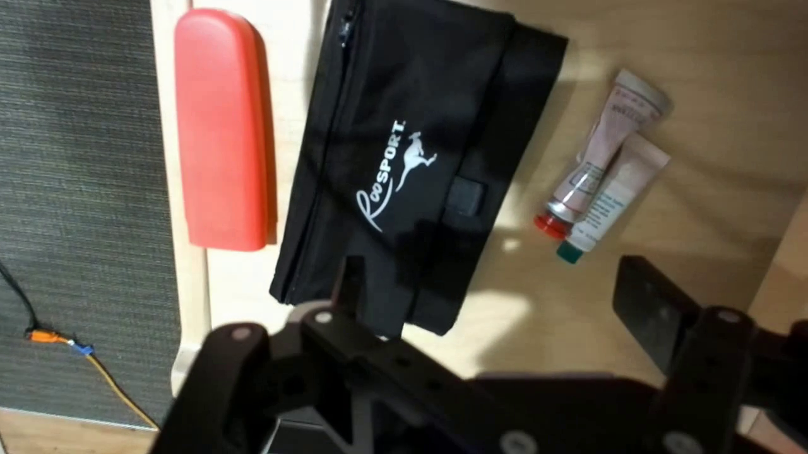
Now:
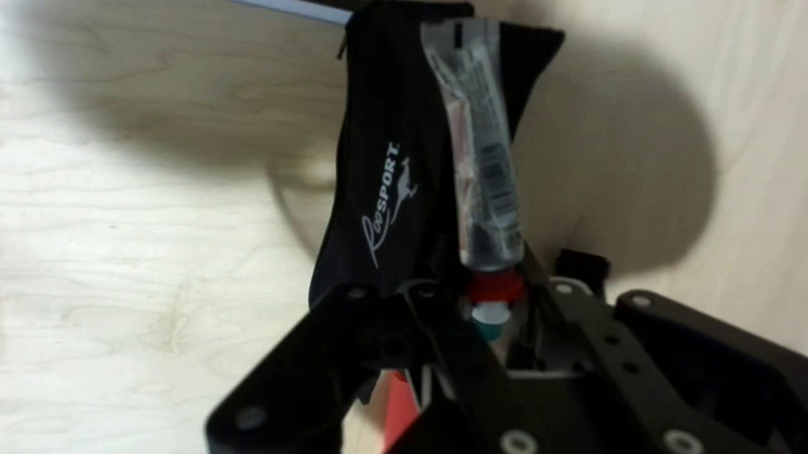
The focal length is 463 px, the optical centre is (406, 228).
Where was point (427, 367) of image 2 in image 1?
on the gripper
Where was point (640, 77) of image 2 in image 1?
out of view
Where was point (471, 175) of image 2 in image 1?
moved
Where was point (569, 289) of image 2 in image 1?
on the gripper
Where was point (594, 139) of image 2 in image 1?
out of view
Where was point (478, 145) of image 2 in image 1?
moved
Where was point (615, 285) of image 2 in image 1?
out of view
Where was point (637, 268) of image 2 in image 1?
out of view
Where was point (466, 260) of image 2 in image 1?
moved
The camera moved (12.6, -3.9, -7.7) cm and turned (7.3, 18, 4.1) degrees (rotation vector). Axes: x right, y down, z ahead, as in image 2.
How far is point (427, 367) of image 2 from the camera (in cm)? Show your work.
Same point in image 1: it moves with the camera, so can't triangulate
Estimated depth ≈ 11.6 cm
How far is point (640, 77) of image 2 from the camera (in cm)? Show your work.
Same point in image 1: out of view, so can't triangulate
Estimated depth ≈ 26.6 cm
